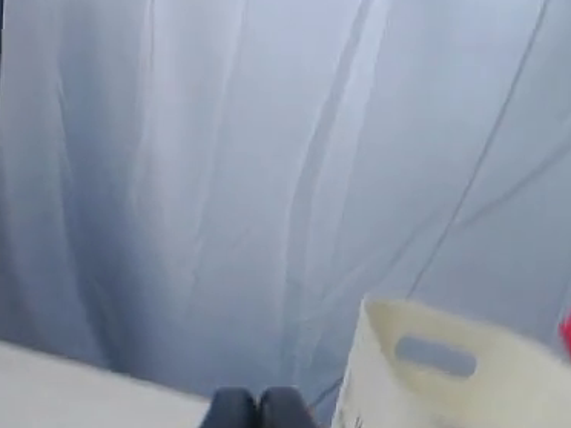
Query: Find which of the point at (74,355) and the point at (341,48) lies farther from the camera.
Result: the point at (74,355)
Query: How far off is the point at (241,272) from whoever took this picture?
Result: ~852 mm
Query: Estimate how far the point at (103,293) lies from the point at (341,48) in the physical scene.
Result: ~398 mm
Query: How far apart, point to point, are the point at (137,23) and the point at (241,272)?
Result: ~294 mm
